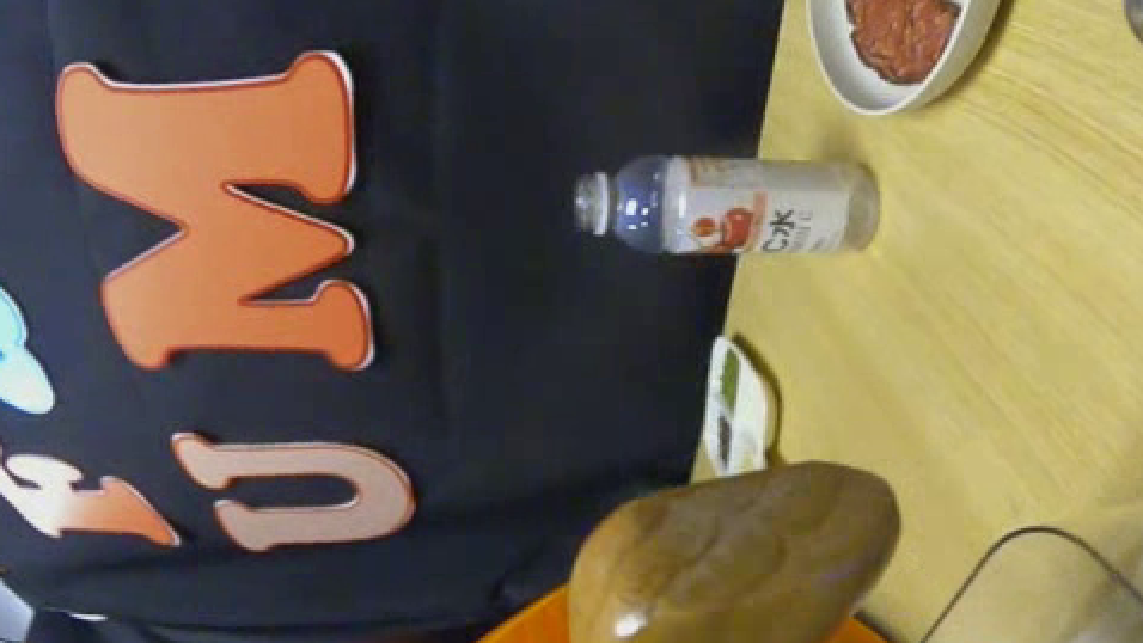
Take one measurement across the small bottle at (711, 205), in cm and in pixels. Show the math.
Actual size ~ 18.4 cm
Endpoints: (575, 205), (876, 205)
Size in the image = 876 - 575 = 301 px
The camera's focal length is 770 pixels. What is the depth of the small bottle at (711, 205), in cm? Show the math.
Distance from the camera = focal length * actual size / size in the image = 770 * 18.4 / 301 = 47.1 cm
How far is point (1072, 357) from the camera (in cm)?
29.8
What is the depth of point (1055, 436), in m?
0.304
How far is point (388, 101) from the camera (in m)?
0.646
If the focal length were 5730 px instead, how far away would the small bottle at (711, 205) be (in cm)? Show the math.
Distance from the camera = focal length * actual size / size in the image = 5730 * 18.4 / 301 = 350.3 cm
